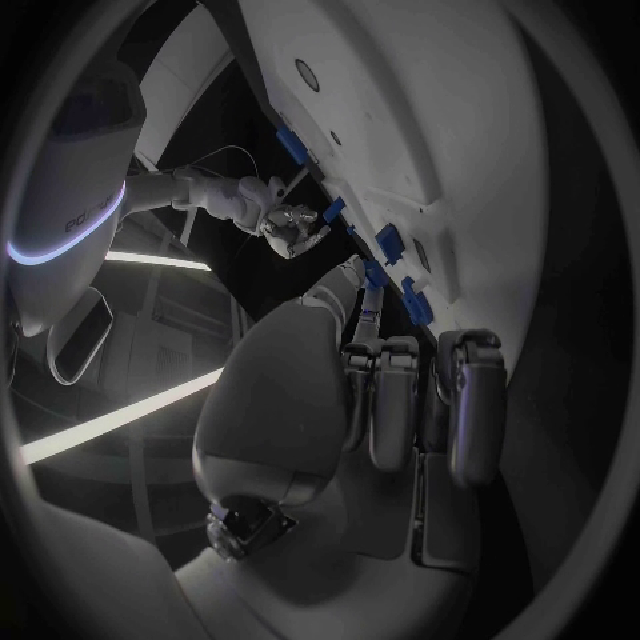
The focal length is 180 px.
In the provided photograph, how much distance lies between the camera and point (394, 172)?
3.09 inches

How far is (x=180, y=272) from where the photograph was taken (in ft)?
7.98

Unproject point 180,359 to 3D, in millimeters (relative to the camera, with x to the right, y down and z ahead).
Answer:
(-1963, 415, 2039)

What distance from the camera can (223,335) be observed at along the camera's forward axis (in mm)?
2914

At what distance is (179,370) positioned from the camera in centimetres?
196.6

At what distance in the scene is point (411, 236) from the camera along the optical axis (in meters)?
0.11

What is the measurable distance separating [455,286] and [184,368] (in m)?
2.83

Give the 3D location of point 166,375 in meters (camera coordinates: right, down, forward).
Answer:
(-1.992, 0.545, 1.761)

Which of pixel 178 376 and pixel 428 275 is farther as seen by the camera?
pixel 178 376

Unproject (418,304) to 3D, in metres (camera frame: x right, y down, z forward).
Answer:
(0.122, -0.018, 0.210)

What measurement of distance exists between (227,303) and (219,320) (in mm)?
396

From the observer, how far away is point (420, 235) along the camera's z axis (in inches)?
3.83

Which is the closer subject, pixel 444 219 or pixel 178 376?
pixel 444 219

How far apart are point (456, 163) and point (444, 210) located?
2.9 centimetres

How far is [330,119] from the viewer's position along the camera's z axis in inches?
3.80

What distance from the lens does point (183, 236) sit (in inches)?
48.80

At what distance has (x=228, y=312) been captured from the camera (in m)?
3.18

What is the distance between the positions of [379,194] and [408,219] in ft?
0.18

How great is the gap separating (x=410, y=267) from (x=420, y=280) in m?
0.04

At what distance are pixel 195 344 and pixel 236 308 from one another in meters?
1.12

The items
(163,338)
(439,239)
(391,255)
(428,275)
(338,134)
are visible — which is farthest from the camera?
(163,338)

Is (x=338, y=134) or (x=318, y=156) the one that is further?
(x=318, y=156)

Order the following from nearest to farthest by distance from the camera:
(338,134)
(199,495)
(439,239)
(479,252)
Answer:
(479,252)
(439,239)
(338,134)
(199,495)
